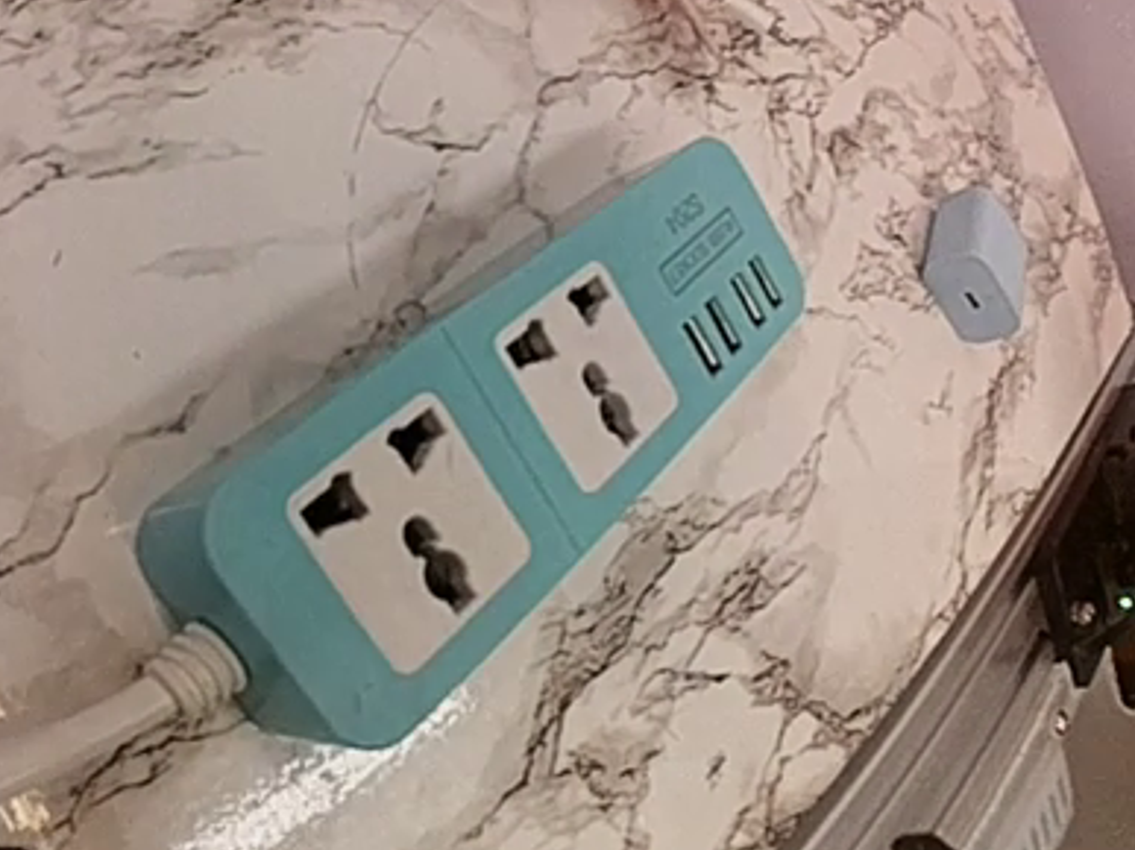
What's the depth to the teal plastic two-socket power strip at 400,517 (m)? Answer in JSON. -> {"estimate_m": 0.153}
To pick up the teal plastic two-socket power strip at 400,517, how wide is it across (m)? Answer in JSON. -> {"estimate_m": 0.048}
